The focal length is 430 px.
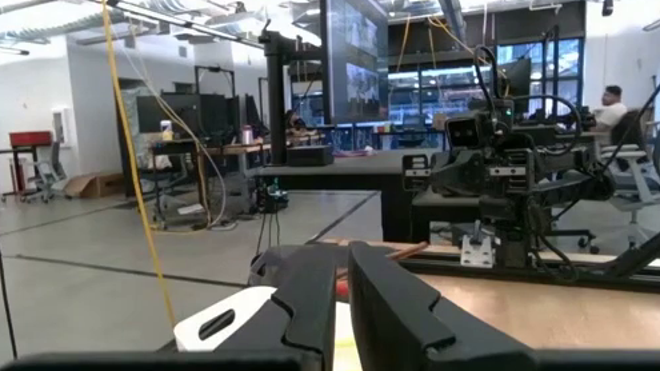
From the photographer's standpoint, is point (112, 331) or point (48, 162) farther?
point (48, 162)

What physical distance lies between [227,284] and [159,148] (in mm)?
2425

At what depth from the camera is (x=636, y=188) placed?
11.282 feet

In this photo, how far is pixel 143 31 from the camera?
5.496 metres

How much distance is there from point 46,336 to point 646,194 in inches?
161.25

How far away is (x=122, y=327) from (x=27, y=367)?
8.827 feet

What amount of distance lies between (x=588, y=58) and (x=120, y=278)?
5856mm

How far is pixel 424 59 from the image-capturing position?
5584mm

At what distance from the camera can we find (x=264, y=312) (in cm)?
6.8

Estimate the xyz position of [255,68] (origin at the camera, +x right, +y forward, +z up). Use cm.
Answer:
(-105.8, 599.3, 164.1)

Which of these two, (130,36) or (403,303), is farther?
(130,36)

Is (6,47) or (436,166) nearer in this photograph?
(436,166)

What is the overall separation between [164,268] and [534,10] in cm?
535.1

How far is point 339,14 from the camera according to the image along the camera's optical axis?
1.124 m

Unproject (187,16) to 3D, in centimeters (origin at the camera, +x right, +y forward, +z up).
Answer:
(-182.0, 532.9, 214.8)

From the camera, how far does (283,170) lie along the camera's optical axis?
3.981 feet

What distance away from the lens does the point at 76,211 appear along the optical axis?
17.277ft

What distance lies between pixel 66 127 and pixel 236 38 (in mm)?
2724

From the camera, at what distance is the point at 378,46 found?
1.510 meters

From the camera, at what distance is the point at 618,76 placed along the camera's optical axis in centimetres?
557.0

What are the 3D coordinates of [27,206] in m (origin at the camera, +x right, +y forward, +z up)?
(-4.165, 5.586, -0.286)

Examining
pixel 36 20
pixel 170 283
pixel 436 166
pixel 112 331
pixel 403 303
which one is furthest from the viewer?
pixel 36 20

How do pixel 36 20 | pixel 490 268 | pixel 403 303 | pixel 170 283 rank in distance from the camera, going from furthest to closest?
pixel 36 20, pixel 170 283, pixel 490 268, pixel 403 303
